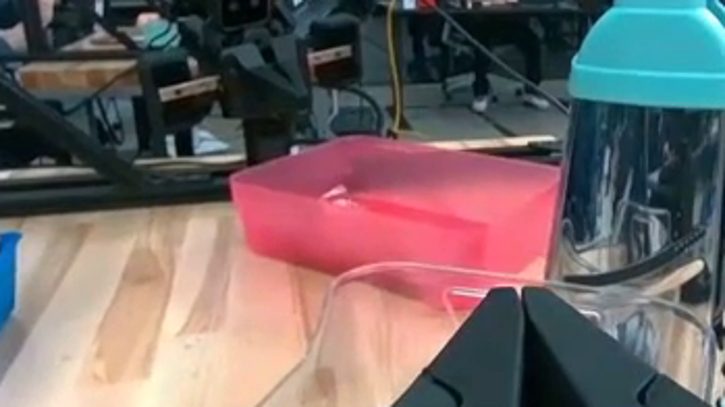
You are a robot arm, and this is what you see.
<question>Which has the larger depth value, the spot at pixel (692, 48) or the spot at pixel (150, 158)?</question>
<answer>spot at pixel (150, 158)</answer>
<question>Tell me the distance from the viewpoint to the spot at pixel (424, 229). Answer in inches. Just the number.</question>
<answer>19.7</answer>
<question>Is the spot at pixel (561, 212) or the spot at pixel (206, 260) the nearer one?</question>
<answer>spot at pixel (561, 212)</answer>
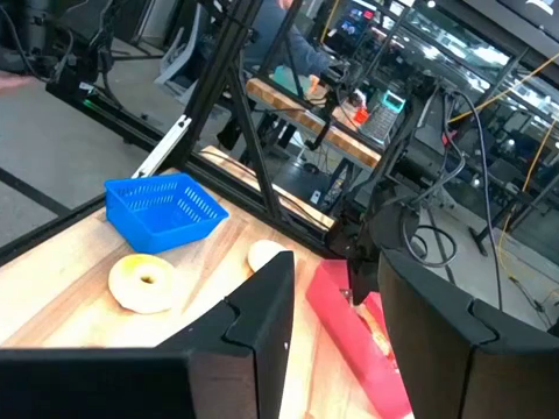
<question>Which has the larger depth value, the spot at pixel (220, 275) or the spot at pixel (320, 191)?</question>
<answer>spot at pixel (320, 191)</answer>
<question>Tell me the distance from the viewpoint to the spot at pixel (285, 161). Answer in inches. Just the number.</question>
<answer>112.8</answer>
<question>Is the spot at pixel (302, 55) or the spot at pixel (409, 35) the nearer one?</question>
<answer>spot at pixel (302, 55)</answer>
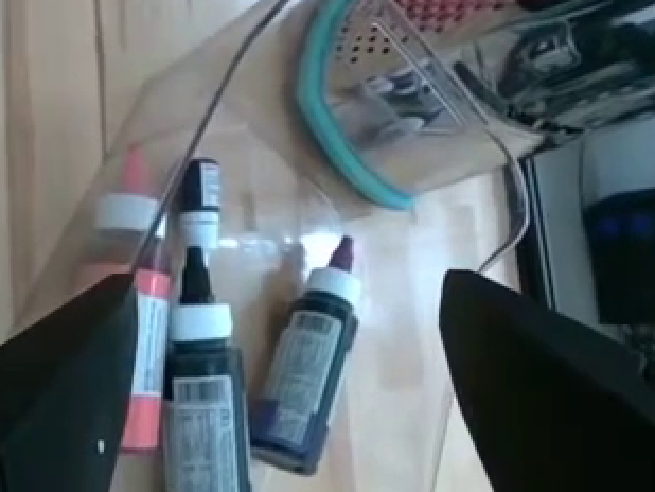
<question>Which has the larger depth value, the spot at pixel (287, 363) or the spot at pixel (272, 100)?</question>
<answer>spot at pixel (272, 100)</answer>
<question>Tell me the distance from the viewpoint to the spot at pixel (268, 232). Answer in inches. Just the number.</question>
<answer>14.2</answer>
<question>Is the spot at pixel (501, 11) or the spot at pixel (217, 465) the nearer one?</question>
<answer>spot at pixel (217, 465)</answer>
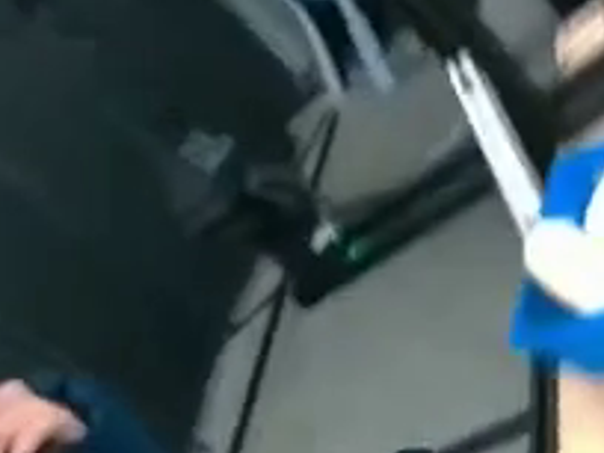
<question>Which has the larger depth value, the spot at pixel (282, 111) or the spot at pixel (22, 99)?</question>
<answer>spot at pixel (282, 111)</answer>
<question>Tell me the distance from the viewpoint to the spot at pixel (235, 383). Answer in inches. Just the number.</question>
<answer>124.0</answer>
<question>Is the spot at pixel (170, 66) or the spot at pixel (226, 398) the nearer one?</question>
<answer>spot at pixel (226, 398)</answer>
